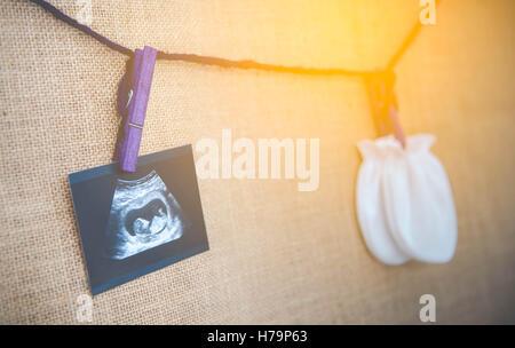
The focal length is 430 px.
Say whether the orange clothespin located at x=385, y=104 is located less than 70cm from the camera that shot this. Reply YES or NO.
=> YES
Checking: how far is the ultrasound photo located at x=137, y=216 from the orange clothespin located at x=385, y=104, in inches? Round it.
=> About 8in apart.
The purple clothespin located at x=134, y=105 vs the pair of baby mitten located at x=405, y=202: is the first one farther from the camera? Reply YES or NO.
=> NO
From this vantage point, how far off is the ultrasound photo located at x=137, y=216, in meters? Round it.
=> Its depth is about 0.25m.
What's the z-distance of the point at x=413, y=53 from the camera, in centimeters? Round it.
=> Its depth is about 39cm.
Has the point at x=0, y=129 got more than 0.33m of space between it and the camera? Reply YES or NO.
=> NO
